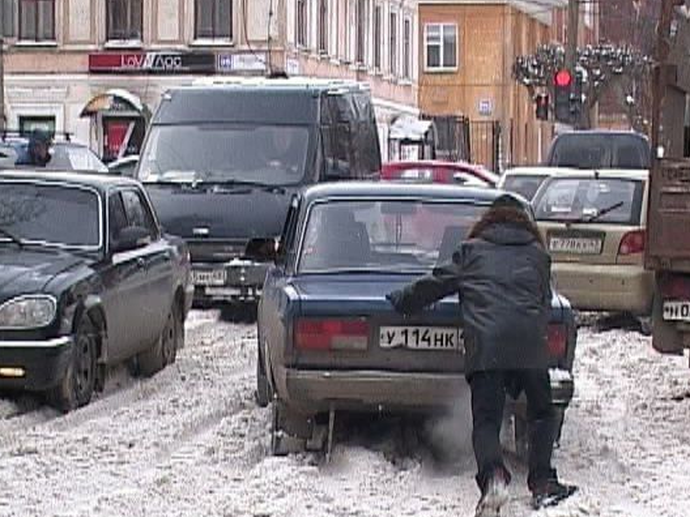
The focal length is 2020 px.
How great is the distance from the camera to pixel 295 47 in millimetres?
49121

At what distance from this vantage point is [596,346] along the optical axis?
1665 cm

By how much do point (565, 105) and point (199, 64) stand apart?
46.2 feet

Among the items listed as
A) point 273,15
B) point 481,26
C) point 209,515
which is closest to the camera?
point 209,515

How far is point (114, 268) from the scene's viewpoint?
43.6 ft

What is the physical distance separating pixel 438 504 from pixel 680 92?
16.7 ft

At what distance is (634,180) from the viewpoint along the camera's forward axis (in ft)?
59.3

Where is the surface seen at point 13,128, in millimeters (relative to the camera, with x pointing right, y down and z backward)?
(-7884, -3095, -48094)

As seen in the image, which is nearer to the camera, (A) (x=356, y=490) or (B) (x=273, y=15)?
(A) (x=356, y=490)

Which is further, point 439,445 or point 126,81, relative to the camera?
point 126,81

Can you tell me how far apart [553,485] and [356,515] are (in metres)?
0.96

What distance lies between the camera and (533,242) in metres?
9.56

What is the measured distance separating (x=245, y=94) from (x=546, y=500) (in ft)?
37.4

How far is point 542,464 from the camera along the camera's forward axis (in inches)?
369

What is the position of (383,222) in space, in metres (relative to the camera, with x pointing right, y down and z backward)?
(0.21, -0.20, -11.15)

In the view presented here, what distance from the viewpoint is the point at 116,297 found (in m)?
13.2

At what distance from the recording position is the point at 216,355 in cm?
1581

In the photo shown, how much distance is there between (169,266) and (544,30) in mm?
59994

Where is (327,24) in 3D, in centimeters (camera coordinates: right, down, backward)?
(-46, -606, -5214)

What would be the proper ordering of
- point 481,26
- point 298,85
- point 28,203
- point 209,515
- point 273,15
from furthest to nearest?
1. point 481,26
2. point 273,15
3. point 298,85
4. point 28,203
5. point 209,515

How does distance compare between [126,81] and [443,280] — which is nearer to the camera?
[443,280]

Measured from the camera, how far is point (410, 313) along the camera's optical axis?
9.88 m

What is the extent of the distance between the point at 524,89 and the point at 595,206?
50.8m
